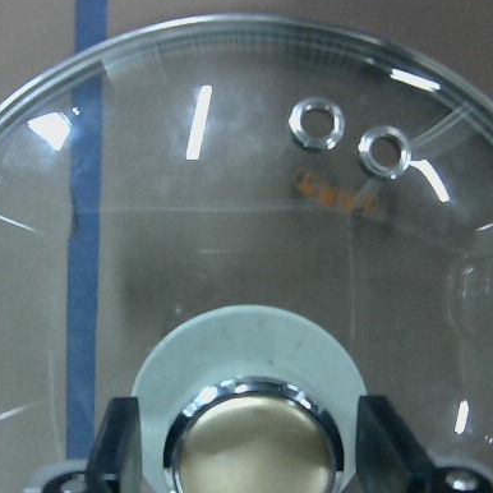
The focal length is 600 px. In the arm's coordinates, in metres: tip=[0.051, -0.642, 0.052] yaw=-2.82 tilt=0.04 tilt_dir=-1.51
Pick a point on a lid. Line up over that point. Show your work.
Lid: at (201, 166)
Spot straight below the gripper: (250, 431)
Offset right in the image ≈ -0.013 m
Offset up in the image ≈ 0.071 m
Image right, in the arm's axes = (cos(yaw), sin(yaw)) = (cos(-2.82), sin(-2.82)) = (-0.949, -0.316)
Image up, in the arm's axes = (-sin(yaw), cos(yaw)) = (0.316, -0.949)
Move = offset right × image right + offset up × image up = -0.013 × (-0.949, -0.316) + 0.071 × (0.316, -0.949) = (0.035, -0.063) m
Goal = tip + move = (0.051, -0.642) + (0.035, -0.063) = (0.086, -0.705) m
Length of the move = √(0.035² + (-0.063)²) = 0.072 m
Already lined up (within 0.02 m)? 0.072 ≥ 0.02, so no
